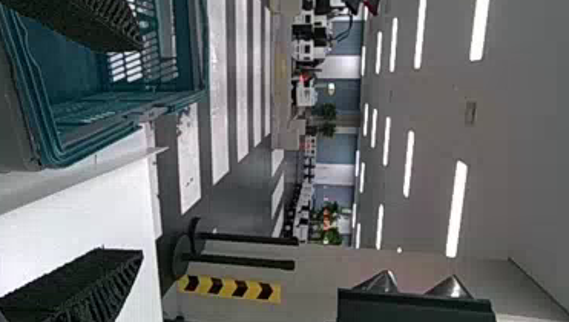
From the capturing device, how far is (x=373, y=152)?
34.861ft

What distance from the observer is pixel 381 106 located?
943.4 cm

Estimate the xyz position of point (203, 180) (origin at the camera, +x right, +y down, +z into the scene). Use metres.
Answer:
(-0.741, 0.173, 3.001)

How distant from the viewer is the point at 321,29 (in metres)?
9.18

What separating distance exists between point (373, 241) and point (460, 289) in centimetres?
794.6

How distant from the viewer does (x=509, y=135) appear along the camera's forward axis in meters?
3.02

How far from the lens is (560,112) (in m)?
2.41

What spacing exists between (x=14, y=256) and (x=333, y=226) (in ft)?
35.54

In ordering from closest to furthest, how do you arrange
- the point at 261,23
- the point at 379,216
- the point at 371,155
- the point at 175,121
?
the point at 175,121
the point at 261,23
the point at 379,216
the point at 371,155

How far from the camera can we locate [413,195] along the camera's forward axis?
5.97m

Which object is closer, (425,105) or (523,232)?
(523,232)

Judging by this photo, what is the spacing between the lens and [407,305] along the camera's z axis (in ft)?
5.39

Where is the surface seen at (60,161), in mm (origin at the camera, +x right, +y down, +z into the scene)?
(-146, 1, 208)

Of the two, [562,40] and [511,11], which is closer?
[562,40]

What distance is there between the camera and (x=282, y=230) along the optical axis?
9.11 meters

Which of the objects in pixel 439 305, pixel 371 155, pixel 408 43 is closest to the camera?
pixel 439 305

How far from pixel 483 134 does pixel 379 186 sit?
5.64 meters

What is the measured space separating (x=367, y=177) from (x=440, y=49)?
6.70 metres

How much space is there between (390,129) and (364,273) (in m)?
6.00

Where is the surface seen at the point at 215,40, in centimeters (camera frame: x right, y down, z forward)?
(-66.3, -115.5, 311.6)

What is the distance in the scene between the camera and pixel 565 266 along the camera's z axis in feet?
7.66

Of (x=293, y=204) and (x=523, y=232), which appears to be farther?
(x=293, y=204)

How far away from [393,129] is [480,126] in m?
4.26
